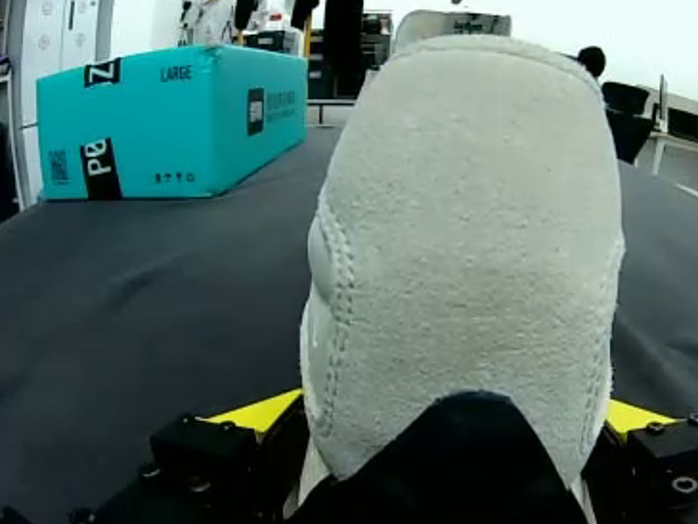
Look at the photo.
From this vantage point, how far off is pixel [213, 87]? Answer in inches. Roughly 14.0 in from the viewpoint.
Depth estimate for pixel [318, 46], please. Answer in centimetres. 248.8 cm from the camera.
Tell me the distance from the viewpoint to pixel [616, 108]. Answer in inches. That's 63.7 in.
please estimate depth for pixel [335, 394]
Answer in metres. It's about 0.068 m away.
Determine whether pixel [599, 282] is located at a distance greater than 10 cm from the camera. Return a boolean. False
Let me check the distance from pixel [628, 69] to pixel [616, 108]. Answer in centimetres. That's roughly 156.5 cm.
